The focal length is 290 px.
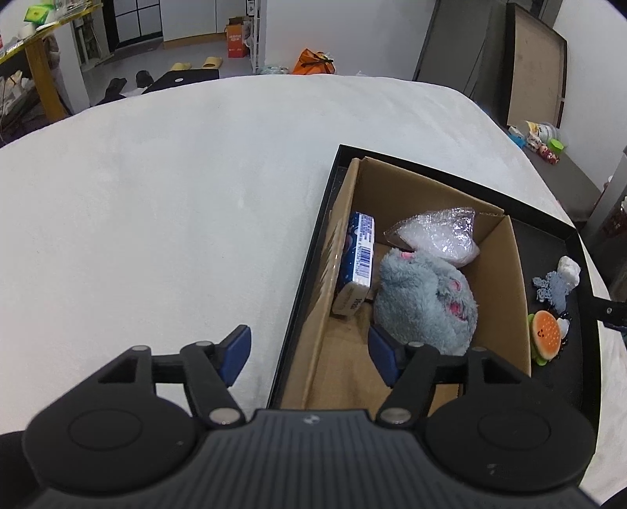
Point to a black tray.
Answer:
[310, 282]

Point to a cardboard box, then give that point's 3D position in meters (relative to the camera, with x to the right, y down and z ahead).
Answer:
(506,282), at (0.147, 0.016, 0.183)

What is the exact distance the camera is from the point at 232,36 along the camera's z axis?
1366 millimetres

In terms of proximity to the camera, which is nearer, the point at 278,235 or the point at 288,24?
the point at 278,235

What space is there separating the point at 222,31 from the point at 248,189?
88.21 inches

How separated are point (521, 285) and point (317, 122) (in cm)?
34.7

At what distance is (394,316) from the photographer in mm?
193

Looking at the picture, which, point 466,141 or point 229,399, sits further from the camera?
point 466,141

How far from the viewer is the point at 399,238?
0.705ft

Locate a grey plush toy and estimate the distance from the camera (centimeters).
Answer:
(427, 305), 17.6 centimeters

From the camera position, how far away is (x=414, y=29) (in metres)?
1.058

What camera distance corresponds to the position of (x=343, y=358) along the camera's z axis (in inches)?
8.20

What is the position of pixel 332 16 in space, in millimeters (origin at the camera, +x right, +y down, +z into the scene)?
(102, -1097, 962)

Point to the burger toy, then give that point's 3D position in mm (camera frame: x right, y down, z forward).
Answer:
(545, 333), at (235, 72, 215)

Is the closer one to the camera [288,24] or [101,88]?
[288,24]

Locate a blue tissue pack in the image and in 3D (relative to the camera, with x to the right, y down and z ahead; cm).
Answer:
(359, 259), at (3.2, -0.1, 19.2)

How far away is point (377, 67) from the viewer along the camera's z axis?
1.227 meters

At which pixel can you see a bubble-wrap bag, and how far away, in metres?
[443, 235], 0.205 metres

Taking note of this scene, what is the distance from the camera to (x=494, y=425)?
0.049m

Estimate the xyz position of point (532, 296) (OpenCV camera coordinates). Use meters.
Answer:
(0.258, 0.041, 0.265)

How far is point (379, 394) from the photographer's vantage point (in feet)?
0.640

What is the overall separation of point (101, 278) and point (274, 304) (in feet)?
0.577

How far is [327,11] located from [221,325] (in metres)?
1.371
